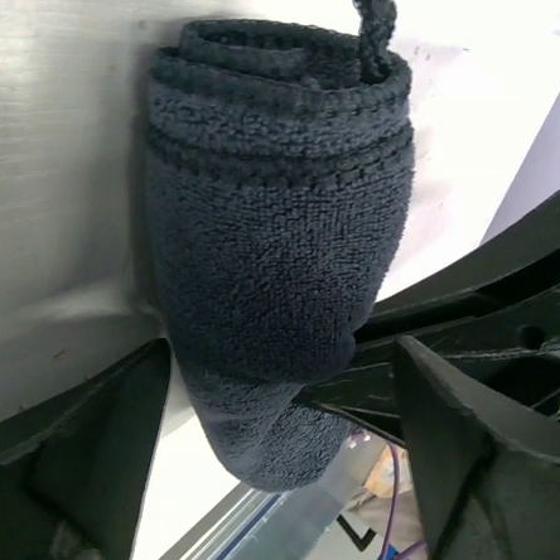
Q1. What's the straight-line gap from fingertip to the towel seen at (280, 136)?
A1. I'd put it at 0.076 meters.

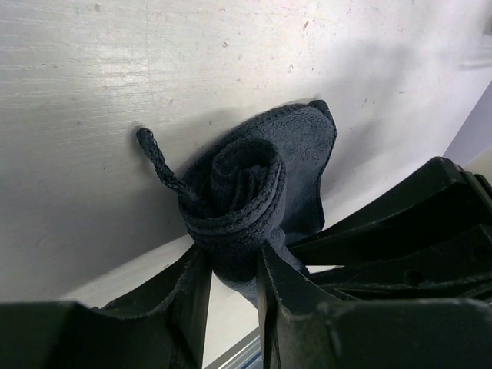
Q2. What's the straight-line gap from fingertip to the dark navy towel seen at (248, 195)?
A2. I'd put it at 0.029 meters.

